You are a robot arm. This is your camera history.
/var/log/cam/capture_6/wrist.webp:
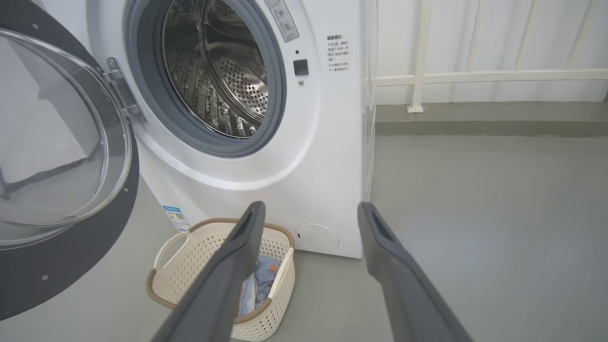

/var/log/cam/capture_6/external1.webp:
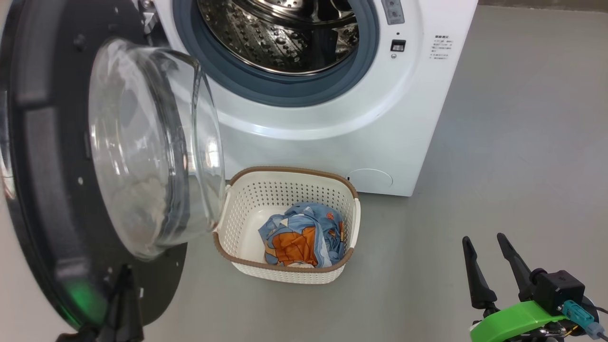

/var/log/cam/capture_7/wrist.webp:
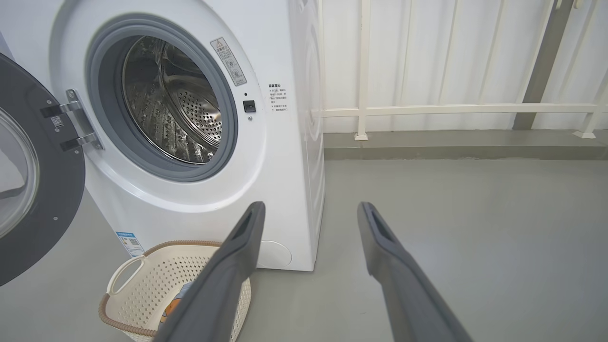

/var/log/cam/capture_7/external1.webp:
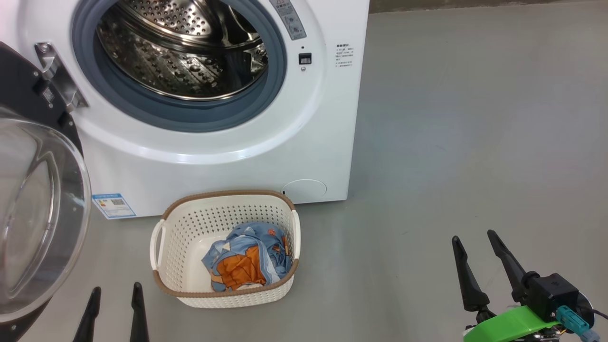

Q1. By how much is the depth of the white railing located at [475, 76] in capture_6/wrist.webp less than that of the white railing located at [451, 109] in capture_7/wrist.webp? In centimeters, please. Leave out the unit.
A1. 16.8

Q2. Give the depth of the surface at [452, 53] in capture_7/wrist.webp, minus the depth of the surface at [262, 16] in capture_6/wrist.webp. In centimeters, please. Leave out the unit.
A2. 68.9

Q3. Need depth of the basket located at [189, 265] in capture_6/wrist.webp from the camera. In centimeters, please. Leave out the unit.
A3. 54.5

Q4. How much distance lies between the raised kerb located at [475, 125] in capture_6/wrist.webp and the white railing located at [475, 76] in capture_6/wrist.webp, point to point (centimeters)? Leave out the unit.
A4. 20.8

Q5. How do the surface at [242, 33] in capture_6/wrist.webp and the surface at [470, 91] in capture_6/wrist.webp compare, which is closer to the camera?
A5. surface at [242, 33] in capture_6/wrist.webp

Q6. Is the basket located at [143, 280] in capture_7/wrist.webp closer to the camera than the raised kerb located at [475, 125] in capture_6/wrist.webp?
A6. Yes

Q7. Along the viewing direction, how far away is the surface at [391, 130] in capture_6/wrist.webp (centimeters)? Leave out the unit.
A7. 104.6

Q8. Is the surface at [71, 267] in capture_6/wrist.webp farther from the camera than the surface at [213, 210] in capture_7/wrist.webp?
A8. No

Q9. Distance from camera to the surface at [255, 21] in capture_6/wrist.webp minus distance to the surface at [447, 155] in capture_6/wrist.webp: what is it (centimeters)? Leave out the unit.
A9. -53.6

